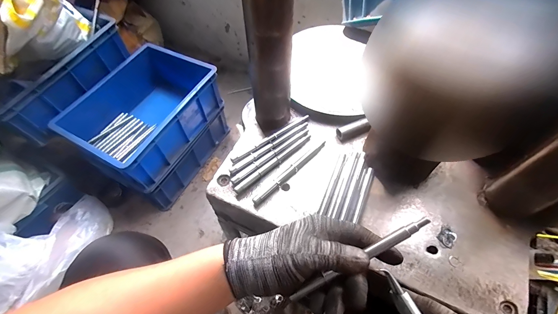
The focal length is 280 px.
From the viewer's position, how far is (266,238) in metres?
0.283

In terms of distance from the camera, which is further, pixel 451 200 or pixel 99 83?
pixel 99 83

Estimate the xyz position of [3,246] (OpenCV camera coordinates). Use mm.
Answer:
(-647, 211, 630)

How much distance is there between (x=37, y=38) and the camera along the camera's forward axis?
664mm

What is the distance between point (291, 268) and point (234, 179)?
215 millimetres

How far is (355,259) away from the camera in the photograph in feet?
0.843

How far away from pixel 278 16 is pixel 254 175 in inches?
8.94

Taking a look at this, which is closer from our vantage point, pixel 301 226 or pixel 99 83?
pixel 301 226

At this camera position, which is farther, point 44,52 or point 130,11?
point 130,11

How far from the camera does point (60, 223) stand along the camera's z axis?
65.9 cm

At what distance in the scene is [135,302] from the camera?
267mm

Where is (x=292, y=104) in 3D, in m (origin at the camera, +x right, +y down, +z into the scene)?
(0.024, -0.095, 0.508)

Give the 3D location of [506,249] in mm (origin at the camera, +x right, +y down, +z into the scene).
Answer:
(317, 129, 390)

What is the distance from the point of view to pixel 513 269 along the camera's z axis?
14.72 inches

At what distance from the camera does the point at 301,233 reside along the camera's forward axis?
272 millimetres

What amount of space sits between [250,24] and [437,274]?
408 mm

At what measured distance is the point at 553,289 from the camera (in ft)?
1.429

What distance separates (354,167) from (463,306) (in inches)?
8.83

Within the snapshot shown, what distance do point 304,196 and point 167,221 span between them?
0.603 meters

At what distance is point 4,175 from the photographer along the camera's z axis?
2.338 feet

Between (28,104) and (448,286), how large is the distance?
0.952 meters

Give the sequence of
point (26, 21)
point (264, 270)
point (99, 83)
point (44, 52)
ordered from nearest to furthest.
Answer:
point (264, 270)
point (26, 21)
point (44, 52)
point (99, 83)

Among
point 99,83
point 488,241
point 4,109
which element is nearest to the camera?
point 488,241
